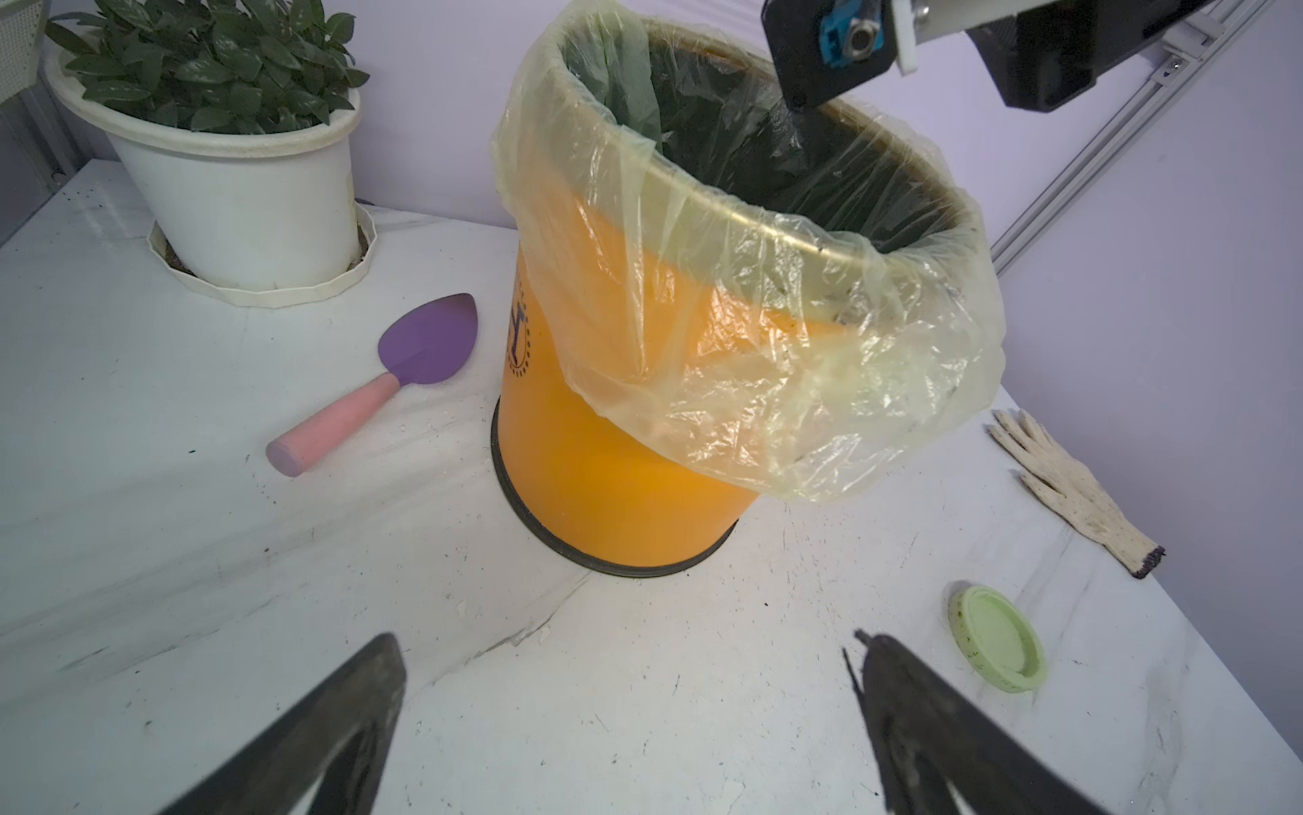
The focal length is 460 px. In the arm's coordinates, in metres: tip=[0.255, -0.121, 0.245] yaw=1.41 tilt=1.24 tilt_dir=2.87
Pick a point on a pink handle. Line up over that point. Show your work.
Pink handle: pixel (300, 448)
Going straight down, the gripper lands at: (517, 788)
Offset right in the image ≈ -0.169 m
Offset up in the image ≈ 0.153 m
Image right, in the arm's axes = (cos(yaw), sin(yaw)) = (cos(1.41), sin(1.41)) = (0.160, 0.987)
Image up, in the arm's axes = (-sin(yaw), cos(yaw)) = (-0.987, 0.160)
Move = offset right × image right + offset up × image up = -0.169 × (0.160, 0.987) + 0.153 × (-0.987, 0.160) = (-0.178, -0.142) m
Goal = tip + move = (0.255, -0.121) + (-0.178, -0.142) = (0.077, -0.263) m
Distance to move = √((-0.178)² + (-0.142)²) = 0.228 m
Lined up already (within 0.02 m)? 0.228 ≥ 0.02, so no
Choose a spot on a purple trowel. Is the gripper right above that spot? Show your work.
Purple trowel: pixel (427, 343)
Going straight down, the gripper lands at: (517, 788)
Offset right in the image ≈ -0.131 m
Offset up in the image ≈ 0.284 m
Image right, in the arm's axes = (cos(yaw), sin(yaw)) = (cos(1.41), sin(1.41)) = (0.160, 0.987)
Image up, in the arm's axes = (-sin(yaw), cos(yaw)) = (-0.987, 0.160)
Move = offset right × image right + offset up × image up = -0.131 × (0.160, 0.987) + 0.284 × (-0.987, 0.160) = (-0.301, -0.084) m
Goal = tip + move = (0.255, -0.121) + (-0.301, -0.084) = (-0.046, -0.205) m
Distance to move = √((-0.301)² + (-0.084)²) = 0.313 m
Lined up (within 0.02 m)? 0.313 ≥ 0.02, so no
